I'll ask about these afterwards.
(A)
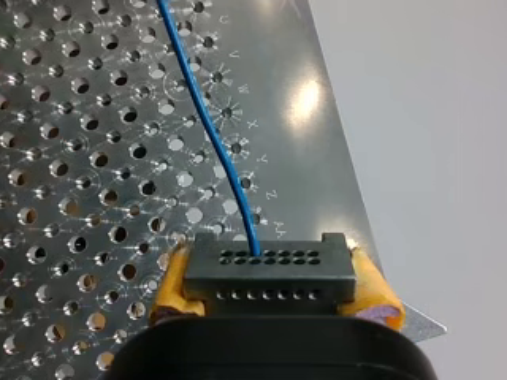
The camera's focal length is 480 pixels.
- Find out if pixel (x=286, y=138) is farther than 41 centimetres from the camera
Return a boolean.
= false
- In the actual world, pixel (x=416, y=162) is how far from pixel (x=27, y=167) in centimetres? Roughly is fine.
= 22
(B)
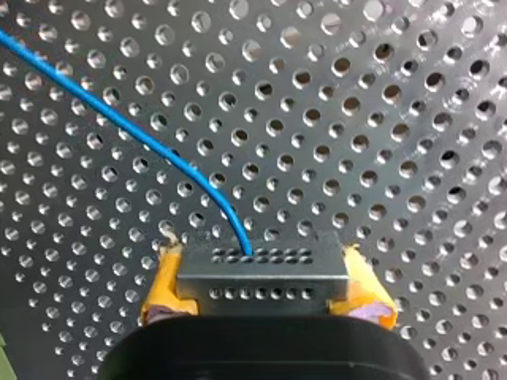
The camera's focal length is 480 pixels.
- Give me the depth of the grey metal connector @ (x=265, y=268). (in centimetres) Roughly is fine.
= 11
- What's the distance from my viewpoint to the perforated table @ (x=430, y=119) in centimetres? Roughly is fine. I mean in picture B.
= 24
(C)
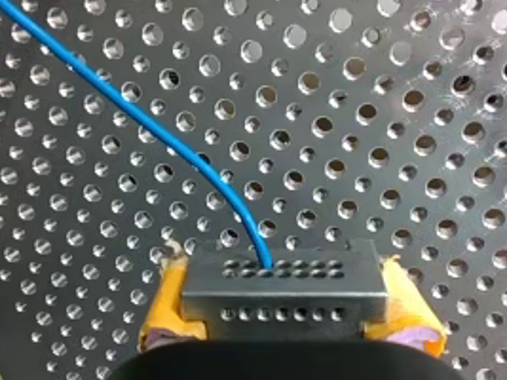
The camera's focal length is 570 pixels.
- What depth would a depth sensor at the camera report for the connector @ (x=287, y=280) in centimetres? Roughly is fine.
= 12
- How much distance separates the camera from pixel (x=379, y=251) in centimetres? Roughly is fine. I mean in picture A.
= 28
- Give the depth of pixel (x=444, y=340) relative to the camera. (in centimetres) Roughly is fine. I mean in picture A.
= 28
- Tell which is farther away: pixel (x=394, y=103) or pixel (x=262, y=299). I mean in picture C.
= pixel (x=394, y=103)
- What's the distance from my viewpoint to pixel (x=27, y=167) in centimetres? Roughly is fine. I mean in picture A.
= 24
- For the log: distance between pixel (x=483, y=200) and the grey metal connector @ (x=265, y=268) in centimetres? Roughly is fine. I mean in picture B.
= 18
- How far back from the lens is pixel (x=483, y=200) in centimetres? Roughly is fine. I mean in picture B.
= 25
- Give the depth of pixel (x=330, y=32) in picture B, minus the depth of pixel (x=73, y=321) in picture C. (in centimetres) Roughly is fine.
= -9
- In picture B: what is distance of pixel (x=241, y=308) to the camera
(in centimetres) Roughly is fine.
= 11
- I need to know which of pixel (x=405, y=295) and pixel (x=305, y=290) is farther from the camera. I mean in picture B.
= pixel (x=405, y=295)
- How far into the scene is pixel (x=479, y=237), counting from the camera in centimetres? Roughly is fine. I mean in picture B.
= 25
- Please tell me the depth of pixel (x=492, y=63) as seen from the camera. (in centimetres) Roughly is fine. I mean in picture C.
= 23
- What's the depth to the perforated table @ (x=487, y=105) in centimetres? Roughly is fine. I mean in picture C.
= 24
